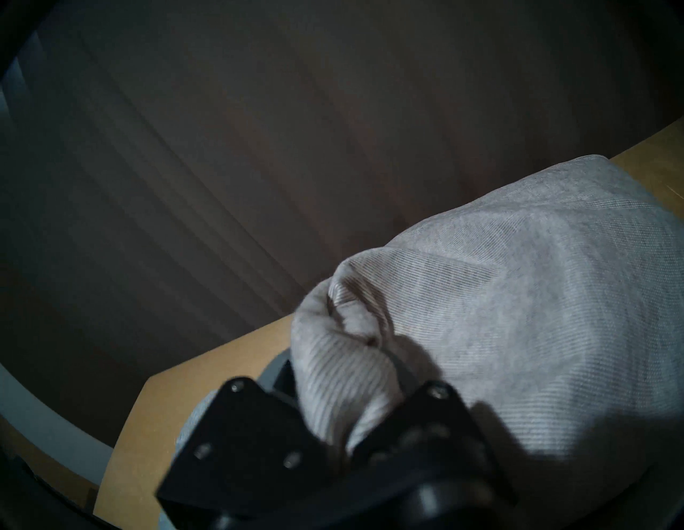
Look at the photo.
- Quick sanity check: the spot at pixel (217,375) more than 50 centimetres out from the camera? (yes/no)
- No.
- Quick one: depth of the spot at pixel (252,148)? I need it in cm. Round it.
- Its depth is about 72 centimetres.
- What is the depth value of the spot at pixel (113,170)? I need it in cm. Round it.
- Depth: 76 centimetres.
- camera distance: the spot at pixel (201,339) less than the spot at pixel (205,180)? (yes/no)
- No.
